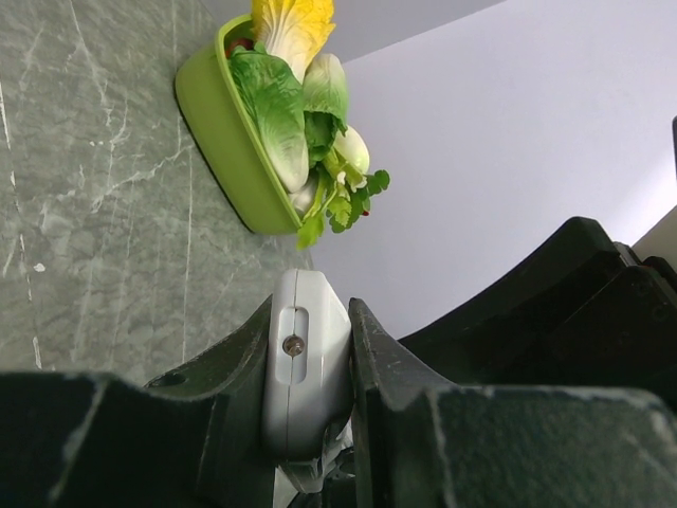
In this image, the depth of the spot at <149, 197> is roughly 14.7in.
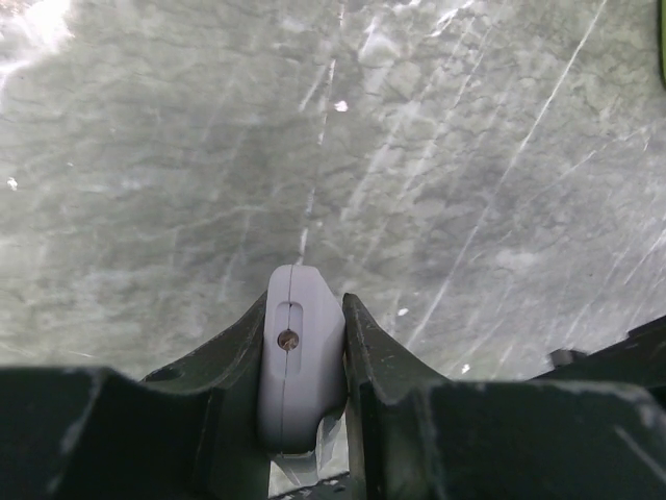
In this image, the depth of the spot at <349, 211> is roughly 9.0in.
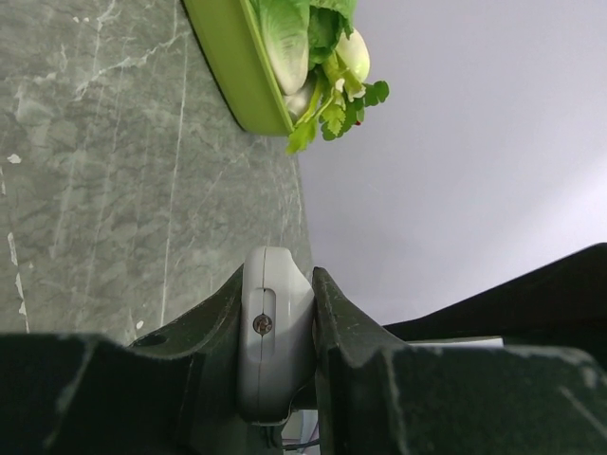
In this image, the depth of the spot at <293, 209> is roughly 27.6in.
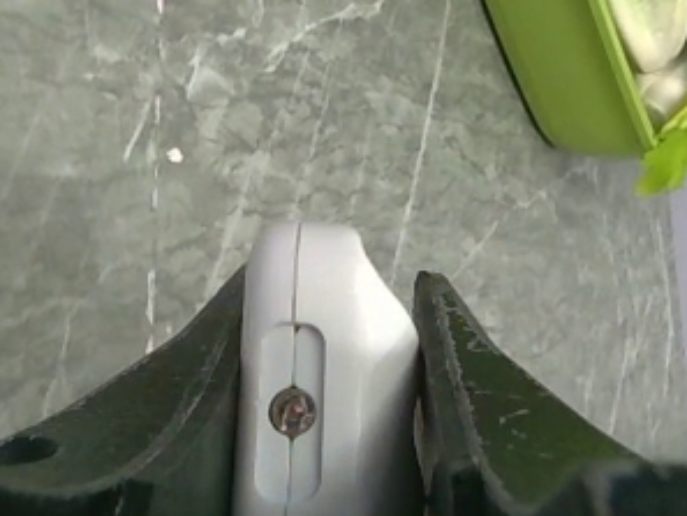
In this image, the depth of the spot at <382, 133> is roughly 17.2in.
